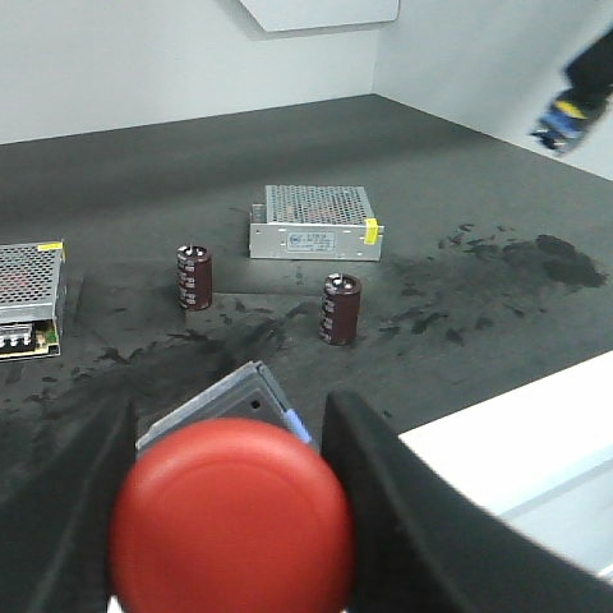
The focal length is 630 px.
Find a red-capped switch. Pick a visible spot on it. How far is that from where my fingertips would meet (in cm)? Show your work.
Where the fingertips would meet: pixel (233, 436), depth ≈ 12.0 cm
Red-capped switch: pixel (231, 542), depth ≈ 8.5 cm
Forward = object depth − fingertip depth = 8.5 − 12.0 = -3.5 cm
Right of the fingertips ≈ 0.0 cm
Down from the fingertips ≈ 0.5 cm
Straight-line distance = √(forward² + right² + down²) = √((-3.5)² + 0.0² + 0.5²) = 3.5 cm
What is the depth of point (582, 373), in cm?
45.9
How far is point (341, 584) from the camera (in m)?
0.090
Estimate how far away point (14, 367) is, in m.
0.486
